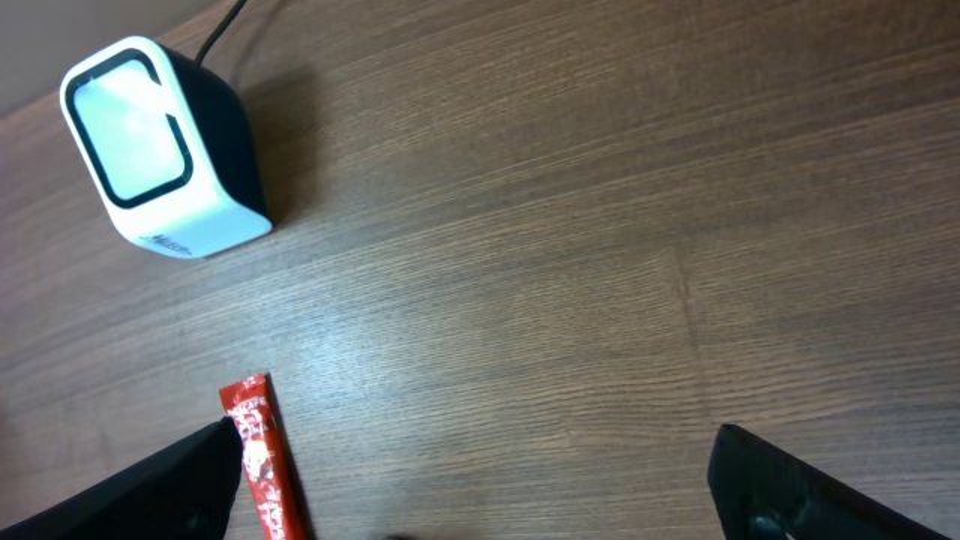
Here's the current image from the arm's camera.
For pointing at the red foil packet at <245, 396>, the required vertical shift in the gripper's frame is down.
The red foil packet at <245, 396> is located 295 mm from the end effector's fingertips.
